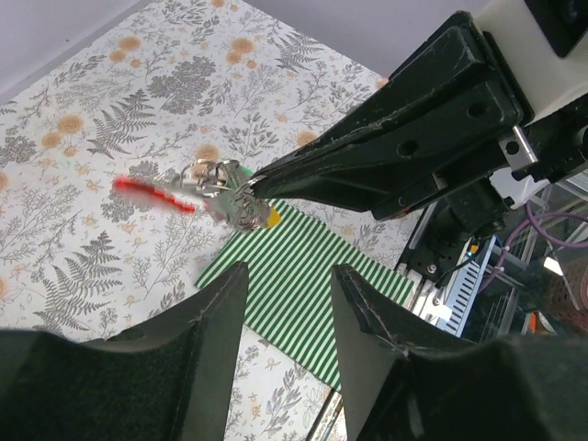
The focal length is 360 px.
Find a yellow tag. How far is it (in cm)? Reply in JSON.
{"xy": [268, 216], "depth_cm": 21.2}
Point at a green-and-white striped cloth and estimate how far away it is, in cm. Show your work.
Pixel: (312, 275)
Edges: (266, 339), (341, 237)
Size in pixels = sqrt((341 - 266)^2 + (339 - 237)^2) = 127 px
True size: about 19.3 cm
Depth = focal length * true size / size in pixels = 360 * 19.3 / 127 = 54.7 cm
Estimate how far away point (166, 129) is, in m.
0.625
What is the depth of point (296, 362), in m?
0.492
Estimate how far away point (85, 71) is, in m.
0.654
